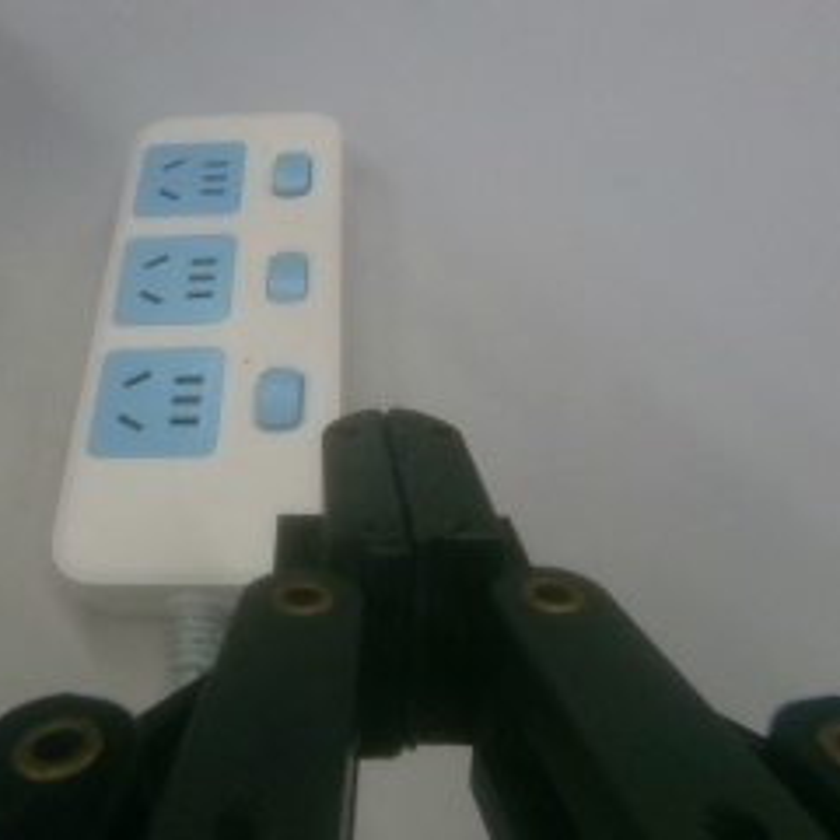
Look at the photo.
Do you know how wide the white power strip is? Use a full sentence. The breadth of the white power strip is about 6.9 cm.
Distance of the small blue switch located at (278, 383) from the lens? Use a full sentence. Looking through the camera, the small blue switch located at (278, 383) is about 20.2 cm away.
